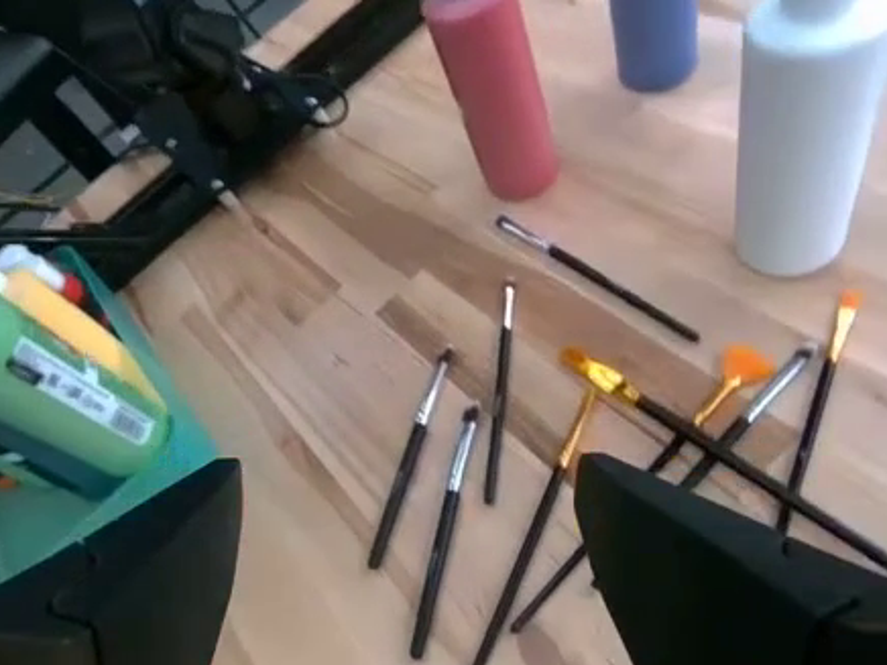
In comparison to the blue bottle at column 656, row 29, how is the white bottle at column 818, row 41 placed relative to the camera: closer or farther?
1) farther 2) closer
2) closer

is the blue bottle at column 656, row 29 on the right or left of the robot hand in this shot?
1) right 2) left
1) right

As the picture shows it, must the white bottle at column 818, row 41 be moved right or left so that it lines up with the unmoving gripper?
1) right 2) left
2) left

